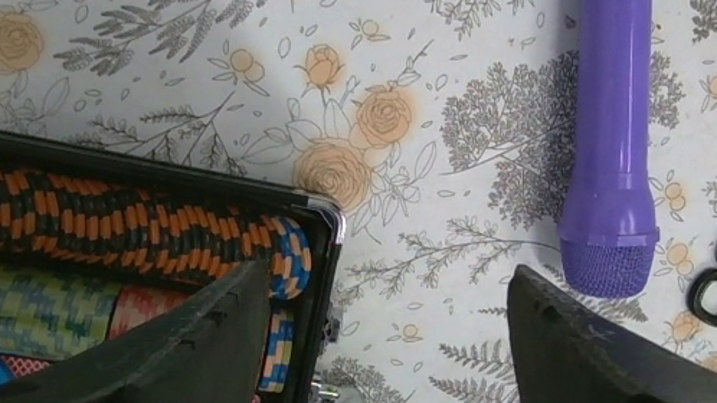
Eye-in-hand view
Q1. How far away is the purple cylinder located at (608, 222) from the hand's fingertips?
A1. 0.18 m

